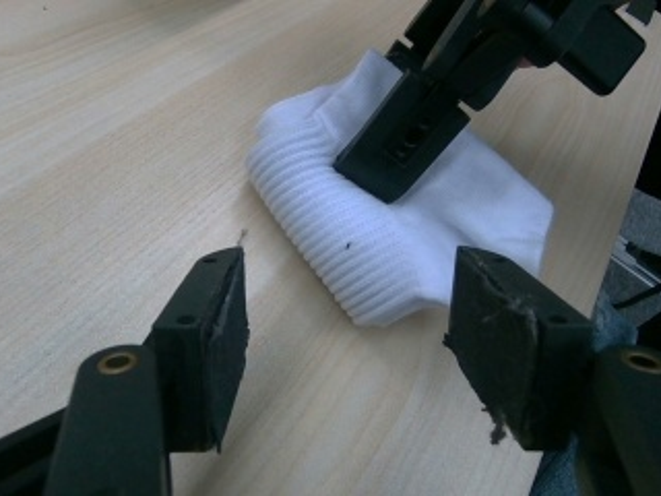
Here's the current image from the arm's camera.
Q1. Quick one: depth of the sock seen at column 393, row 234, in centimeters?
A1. 14.5

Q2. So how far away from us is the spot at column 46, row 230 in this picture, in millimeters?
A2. 138

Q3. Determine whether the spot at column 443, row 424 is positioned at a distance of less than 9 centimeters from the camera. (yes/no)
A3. No.

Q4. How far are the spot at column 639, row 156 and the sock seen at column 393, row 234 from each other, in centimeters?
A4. 20.8

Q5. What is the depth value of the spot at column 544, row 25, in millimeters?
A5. 116

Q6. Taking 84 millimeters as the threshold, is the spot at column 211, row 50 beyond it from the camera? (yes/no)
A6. Yes.

